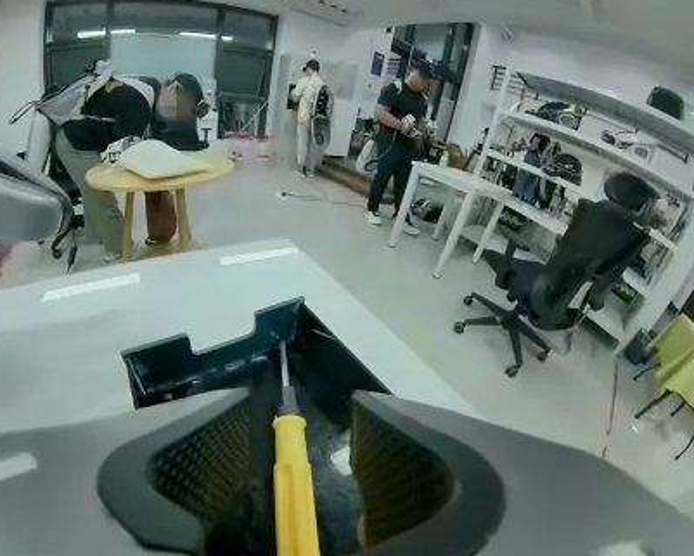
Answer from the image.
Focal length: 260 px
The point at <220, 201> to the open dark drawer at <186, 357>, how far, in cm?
268.7
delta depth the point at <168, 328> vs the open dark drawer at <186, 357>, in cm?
4.4
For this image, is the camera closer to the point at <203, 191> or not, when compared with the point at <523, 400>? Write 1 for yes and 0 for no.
0
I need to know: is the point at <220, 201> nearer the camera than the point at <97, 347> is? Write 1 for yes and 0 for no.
0
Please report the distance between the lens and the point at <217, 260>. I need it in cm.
29.3
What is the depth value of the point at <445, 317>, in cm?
167.1
